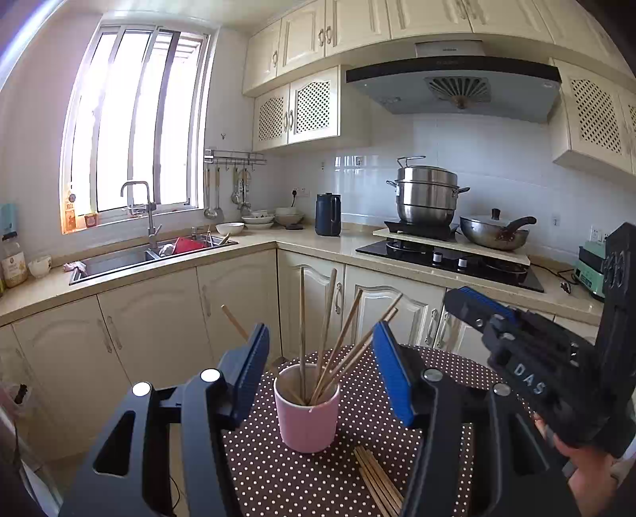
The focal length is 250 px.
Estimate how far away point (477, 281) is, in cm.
65.4
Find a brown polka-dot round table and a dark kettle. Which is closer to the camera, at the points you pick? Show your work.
Brown polka-dot round table: at (278, 473), depth ~ 22.4 cm
Dark kettle: at (327, 214), depth ~ 126.0 cm
Comparison: 22.4 < 126.0
Closer: brown polka-dot round table
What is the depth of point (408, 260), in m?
0.859
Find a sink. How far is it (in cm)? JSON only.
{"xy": [119, 261], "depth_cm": 91.6}
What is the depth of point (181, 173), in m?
1.291
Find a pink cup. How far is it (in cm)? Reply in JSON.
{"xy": [308, 417], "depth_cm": 23.5}
